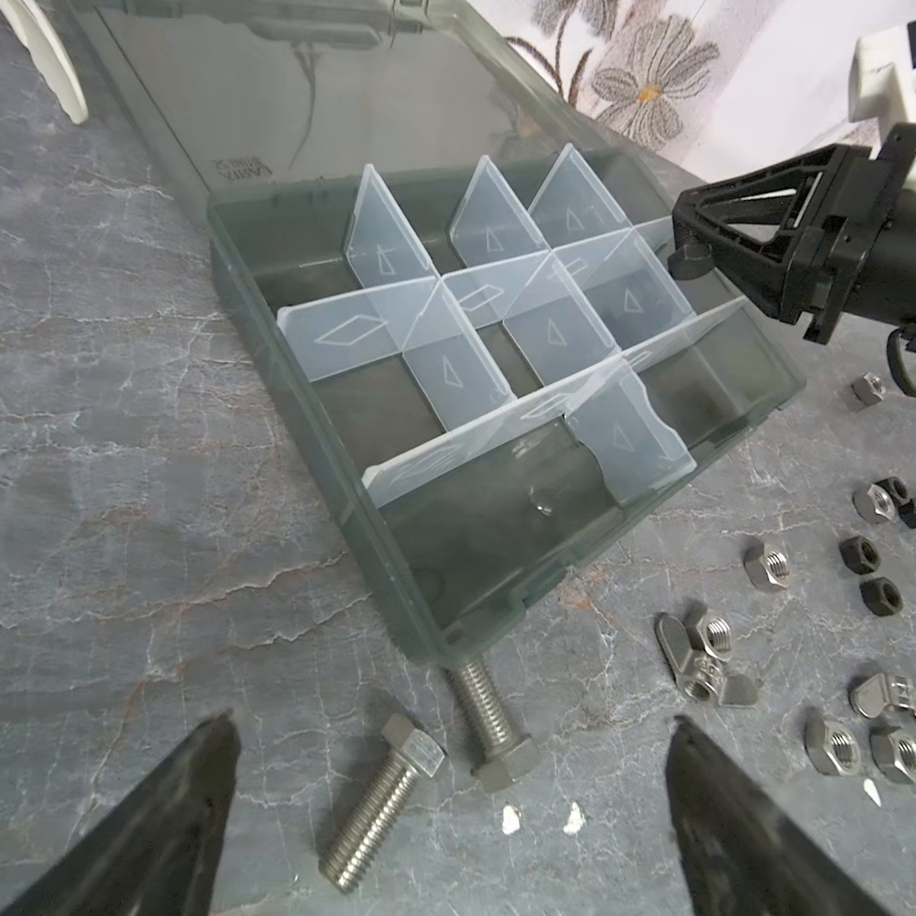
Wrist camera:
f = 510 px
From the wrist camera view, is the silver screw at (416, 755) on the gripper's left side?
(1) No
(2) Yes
(2)
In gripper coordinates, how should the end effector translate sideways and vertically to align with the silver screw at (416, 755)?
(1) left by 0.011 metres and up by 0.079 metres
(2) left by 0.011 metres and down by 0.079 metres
(2)
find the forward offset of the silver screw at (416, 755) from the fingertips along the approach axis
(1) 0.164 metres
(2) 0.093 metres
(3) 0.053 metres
(3)
